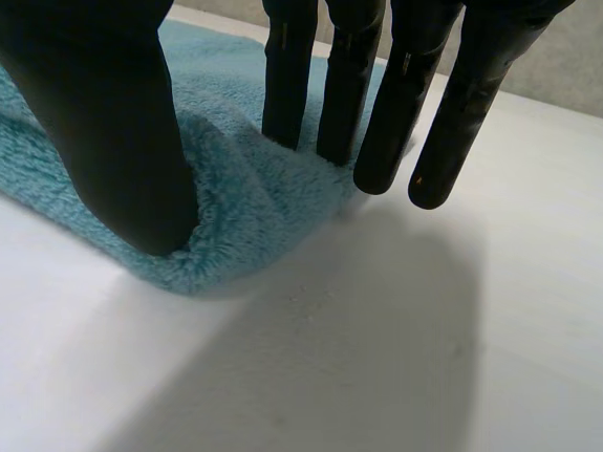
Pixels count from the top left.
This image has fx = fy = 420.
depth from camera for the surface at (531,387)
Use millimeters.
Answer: Approx. 216 mm
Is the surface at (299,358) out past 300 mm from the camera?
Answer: No
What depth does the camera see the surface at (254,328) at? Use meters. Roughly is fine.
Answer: Approx. 0.22 m
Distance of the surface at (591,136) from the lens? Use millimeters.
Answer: Approx. 485 mm
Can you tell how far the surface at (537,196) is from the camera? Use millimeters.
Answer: Approx. 364 mm
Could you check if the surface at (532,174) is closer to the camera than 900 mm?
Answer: Yes
